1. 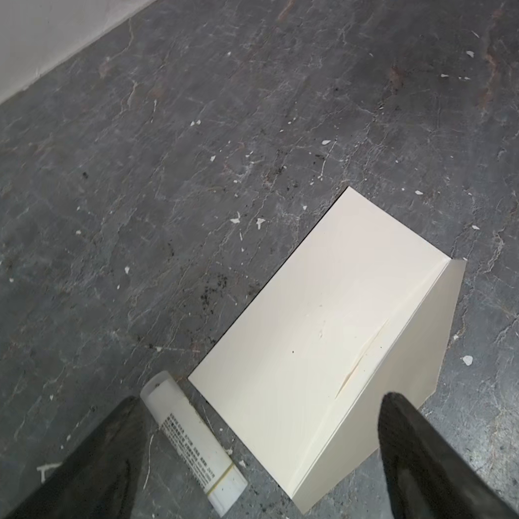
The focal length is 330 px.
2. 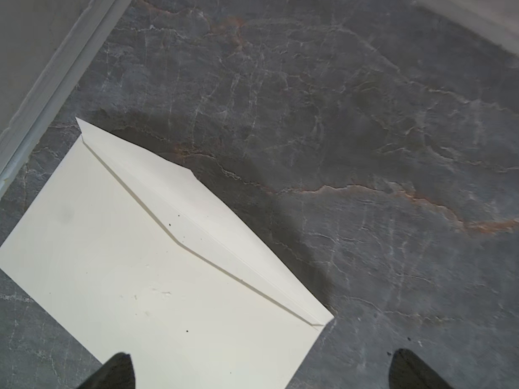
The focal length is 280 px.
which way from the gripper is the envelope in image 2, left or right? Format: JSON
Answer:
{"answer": "left"}
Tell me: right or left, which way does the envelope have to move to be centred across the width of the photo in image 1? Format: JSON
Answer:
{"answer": "left"}
